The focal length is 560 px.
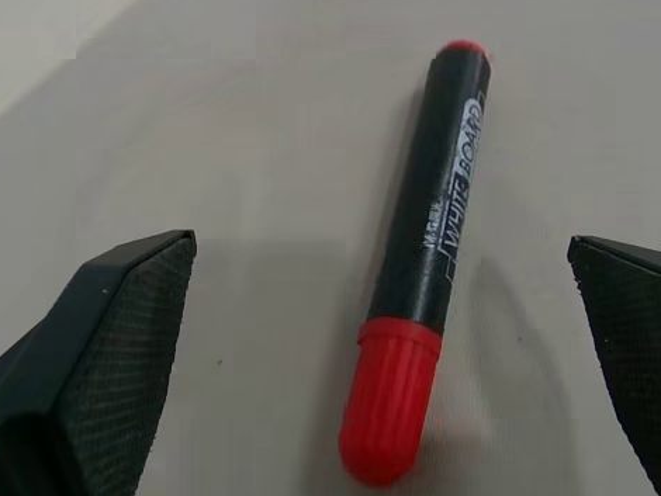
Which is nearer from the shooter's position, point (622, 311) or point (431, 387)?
point (622, 311)

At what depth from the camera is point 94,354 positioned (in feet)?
0.214

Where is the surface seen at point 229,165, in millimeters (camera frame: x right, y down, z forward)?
(-30, -25, 166)

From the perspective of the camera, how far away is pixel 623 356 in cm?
8.5

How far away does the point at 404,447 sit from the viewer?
108 mm

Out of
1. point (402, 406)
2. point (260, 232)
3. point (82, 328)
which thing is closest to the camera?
point (82, 328)

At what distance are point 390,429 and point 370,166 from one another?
76mm

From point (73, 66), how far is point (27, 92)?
19 millimetres

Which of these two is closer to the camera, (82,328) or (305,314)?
(82,328)

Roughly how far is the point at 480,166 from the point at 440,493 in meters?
0.083

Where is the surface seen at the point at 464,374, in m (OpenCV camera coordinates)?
(0.030, 0.028, 0.125)

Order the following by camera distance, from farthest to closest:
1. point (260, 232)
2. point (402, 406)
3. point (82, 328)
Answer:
point (260, 232) → point (402, 406) → point (82, 328)

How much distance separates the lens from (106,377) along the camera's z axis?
0.068 meters

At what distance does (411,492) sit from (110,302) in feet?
0.249

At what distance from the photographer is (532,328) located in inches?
4.95

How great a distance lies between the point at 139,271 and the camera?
78 mm

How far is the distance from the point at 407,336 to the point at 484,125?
0.239 feet

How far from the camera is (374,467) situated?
107 millimetres

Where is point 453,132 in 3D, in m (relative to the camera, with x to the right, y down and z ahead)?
(0.031, -0.029, 0.139)

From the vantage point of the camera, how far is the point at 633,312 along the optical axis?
81 millimetres

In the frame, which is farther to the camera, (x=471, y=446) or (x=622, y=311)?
(x=471, y=446)

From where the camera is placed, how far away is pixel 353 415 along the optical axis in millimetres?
112

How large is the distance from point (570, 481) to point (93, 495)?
86 mm
